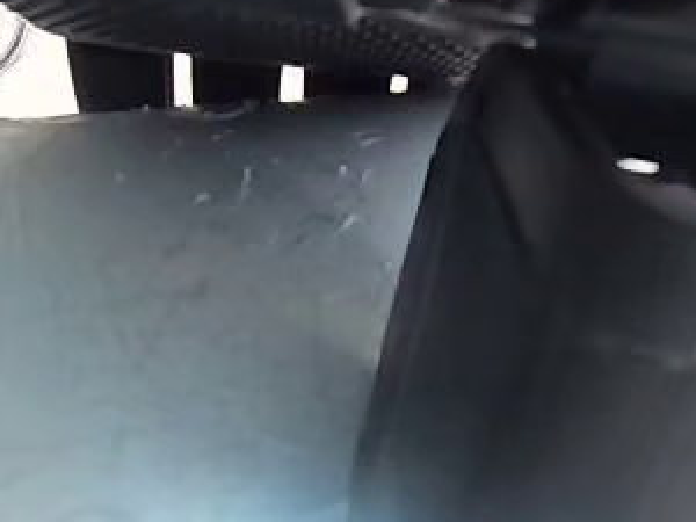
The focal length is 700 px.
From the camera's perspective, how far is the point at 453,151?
0.198 feet

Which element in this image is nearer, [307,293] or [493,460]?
[493,460]

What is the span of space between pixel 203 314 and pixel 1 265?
0.077ft

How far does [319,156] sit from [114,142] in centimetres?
2.6

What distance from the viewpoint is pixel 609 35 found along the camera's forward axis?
51mm

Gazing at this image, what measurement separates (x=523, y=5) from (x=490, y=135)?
0.01 metres

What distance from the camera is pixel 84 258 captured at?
85mm

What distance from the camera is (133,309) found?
8.4cm

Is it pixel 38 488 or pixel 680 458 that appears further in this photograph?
pixel 38 488

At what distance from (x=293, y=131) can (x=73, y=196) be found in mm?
30

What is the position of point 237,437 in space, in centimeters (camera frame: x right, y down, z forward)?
(-1.3, 2.0, 8.2)

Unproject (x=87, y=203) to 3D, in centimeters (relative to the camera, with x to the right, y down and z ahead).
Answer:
(-3.2, -0.7, 8.6)

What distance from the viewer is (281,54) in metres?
0.09

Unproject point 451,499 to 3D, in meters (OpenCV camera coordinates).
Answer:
(0.009, 0.021, 0.063)

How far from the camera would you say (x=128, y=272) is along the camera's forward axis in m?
0.09

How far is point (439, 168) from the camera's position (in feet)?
0.21

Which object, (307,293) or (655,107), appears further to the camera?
(307,293)

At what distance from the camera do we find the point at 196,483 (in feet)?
0.27

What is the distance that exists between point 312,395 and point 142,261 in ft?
0.09

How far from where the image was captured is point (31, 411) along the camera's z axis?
0.261 ft
